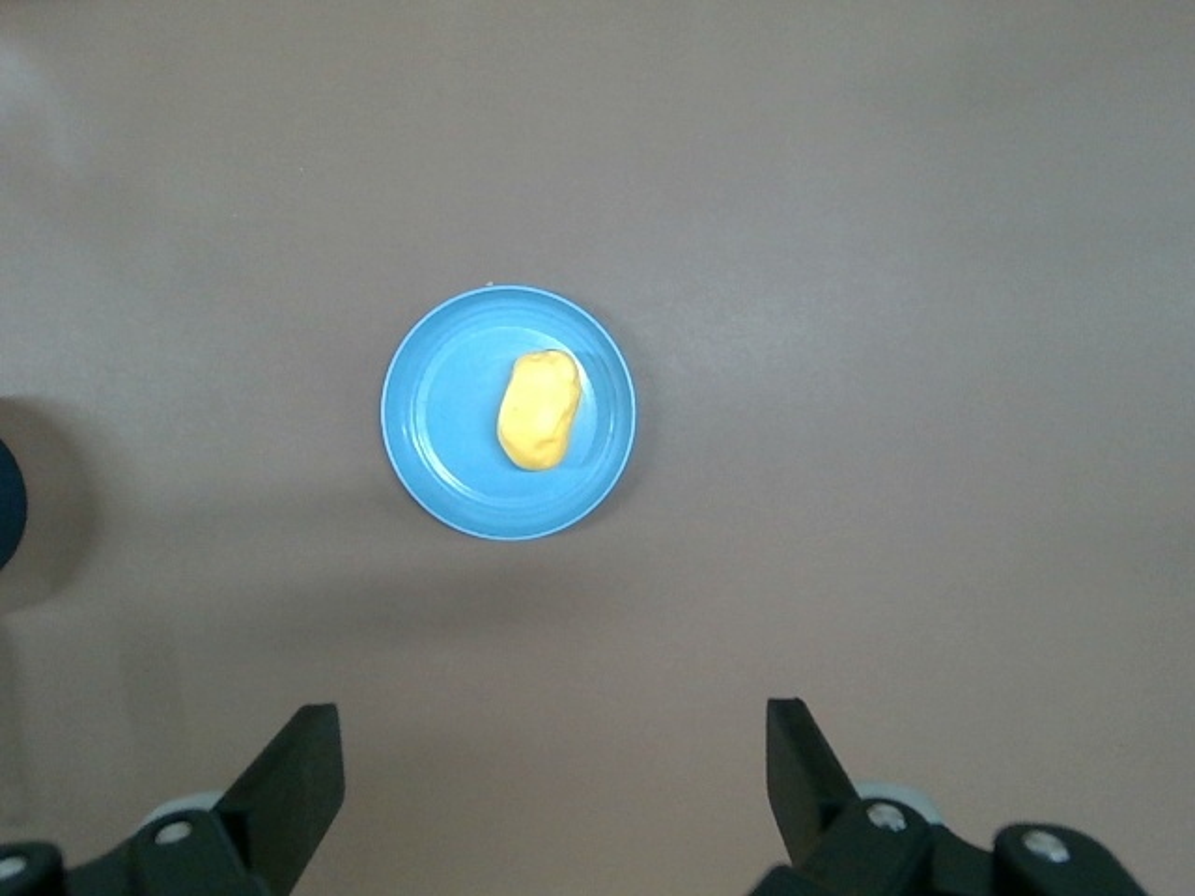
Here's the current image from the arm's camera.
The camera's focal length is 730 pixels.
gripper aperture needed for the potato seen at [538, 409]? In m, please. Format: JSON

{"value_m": 0.058}

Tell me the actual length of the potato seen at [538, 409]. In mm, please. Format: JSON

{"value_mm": 94}

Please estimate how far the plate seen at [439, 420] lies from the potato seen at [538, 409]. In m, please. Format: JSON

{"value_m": 0.087}

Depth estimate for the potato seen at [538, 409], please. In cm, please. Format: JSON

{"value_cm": 54.9}

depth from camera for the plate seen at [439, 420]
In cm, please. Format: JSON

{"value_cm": 57.8}

